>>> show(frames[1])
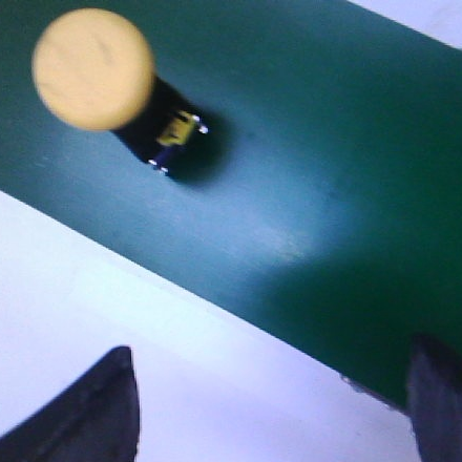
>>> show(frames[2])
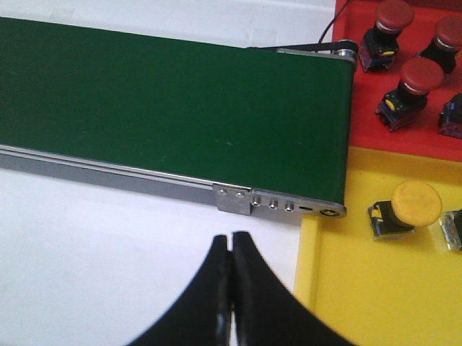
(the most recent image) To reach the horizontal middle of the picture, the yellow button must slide left.
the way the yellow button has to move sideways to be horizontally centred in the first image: right.
